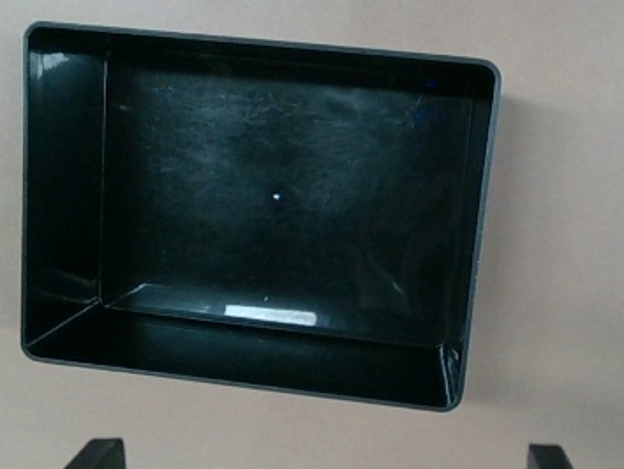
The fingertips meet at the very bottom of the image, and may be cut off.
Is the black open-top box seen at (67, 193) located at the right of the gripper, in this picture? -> no
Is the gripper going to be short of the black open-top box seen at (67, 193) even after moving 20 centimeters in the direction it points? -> yes
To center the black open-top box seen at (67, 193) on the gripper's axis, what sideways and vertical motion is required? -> left: 22.2 centimeters and up: 3.3 centimeters
